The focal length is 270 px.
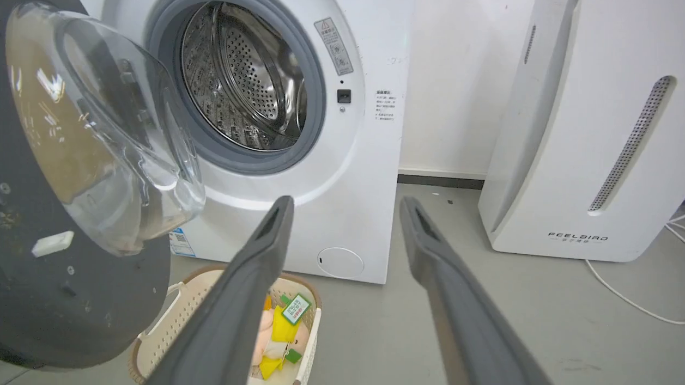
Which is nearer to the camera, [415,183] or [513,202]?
[513,202]

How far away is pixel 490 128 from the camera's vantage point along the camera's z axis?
90.0 centimetres

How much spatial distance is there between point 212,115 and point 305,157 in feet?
1.008

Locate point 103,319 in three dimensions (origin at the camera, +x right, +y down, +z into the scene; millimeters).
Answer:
(-196, 104, 211)

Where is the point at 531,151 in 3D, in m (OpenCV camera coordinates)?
(0.437, -0.095, 0.612)

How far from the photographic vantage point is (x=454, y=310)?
0.220 feet

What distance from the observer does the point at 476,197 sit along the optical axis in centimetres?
99.8

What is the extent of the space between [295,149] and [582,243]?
78.2 cm

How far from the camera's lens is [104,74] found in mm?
245

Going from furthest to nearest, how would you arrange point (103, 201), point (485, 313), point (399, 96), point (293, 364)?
point (293, 364), point (399, 96), point (103, 201), point (485, 313)

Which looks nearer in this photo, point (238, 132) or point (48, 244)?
point (48, 244)

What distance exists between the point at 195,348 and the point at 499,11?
0.998 meters

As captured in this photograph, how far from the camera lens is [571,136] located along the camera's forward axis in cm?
53.4

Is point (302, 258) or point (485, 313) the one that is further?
point (302, 258)

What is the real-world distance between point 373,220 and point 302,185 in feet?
0.539

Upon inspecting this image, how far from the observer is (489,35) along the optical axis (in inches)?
30.20

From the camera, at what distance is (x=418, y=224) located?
9.5cm

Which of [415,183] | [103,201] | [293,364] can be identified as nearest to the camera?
[103,201]

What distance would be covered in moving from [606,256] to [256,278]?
38.79 inches

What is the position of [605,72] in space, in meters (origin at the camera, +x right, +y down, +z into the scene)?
(0.476, -0.218, 0.459)

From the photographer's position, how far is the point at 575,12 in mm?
434

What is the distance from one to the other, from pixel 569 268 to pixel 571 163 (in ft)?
1.115

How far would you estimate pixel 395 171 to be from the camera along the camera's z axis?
479 mm
